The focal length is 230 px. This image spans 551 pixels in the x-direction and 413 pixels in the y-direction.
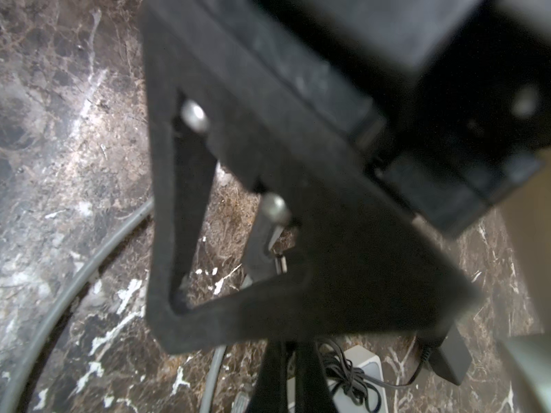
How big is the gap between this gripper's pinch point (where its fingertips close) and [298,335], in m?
0.056

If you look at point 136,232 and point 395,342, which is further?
point 395,342

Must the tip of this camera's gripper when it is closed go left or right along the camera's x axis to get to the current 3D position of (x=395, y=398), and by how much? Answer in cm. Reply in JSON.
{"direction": "right", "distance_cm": 11.0}

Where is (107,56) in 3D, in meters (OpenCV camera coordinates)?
(-0.109, -0.092, 0.159)

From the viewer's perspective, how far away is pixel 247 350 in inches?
6.73

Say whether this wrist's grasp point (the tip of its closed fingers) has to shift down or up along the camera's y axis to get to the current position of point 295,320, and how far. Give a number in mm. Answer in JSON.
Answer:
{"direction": "up", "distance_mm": 29}

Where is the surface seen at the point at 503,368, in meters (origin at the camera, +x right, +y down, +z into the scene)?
(0.306, 0.203, 0.290)

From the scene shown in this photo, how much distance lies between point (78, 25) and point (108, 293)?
0.158 meters

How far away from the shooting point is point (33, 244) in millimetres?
136

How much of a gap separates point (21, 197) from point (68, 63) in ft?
0.261

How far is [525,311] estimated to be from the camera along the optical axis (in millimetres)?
325

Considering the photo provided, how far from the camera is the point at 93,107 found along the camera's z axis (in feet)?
0.502

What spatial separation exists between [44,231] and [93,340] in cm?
6.4

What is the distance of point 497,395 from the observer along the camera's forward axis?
0.917 ft

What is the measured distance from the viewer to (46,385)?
0.132 m

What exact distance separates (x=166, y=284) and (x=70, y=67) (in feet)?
0.531

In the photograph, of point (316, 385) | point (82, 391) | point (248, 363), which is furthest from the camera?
point (248, 363)

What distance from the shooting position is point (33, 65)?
0.476 feet

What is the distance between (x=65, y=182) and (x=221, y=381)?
0.153 m

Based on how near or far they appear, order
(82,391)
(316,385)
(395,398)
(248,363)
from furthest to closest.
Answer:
1. (395,398)
2. (248,363)
3. (82,391)
4. (316,385)

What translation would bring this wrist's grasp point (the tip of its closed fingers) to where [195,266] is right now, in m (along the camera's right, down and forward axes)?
(-0.060, -0.011, 0.070)

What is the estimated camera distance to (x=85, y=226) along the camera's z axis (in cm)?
14.5

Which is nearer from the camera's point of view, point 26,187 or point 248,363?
point 26,187

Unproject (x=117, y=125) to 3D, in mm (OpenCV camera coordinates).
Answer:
(-101, -49, 157)

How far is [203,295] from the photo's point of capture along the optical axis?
16.4cm

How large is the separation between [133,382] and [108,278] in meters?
0.060
